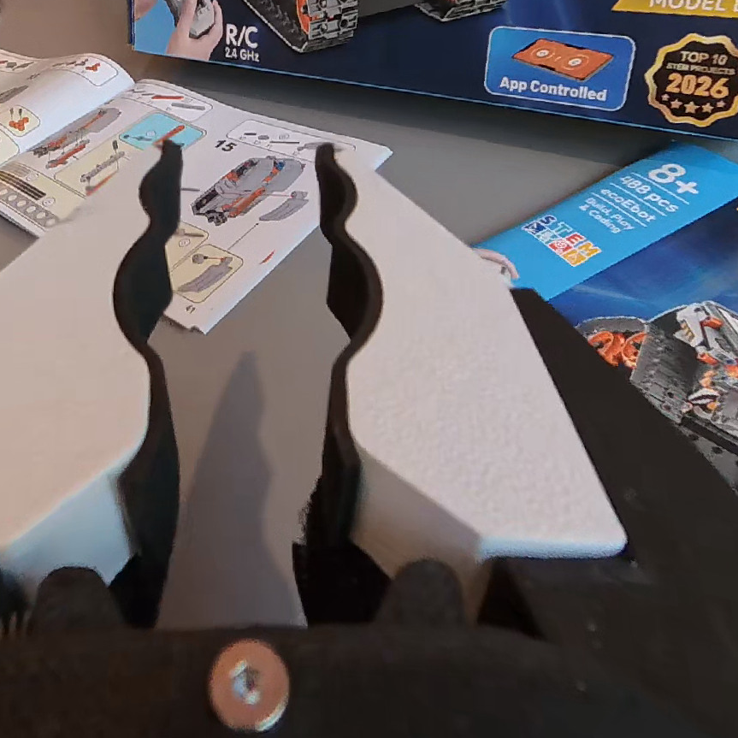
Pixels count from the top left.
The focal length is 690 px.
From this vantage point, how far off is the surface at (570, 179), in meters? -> About 0.275 m.
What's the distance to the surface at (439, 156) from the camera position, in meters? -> About 0.295 m.
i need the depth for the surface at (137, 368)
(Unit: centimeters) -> About 8.0 cm.
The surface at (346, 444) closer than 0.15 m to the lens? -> Yes.
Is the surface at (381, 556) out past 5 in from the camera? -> No.
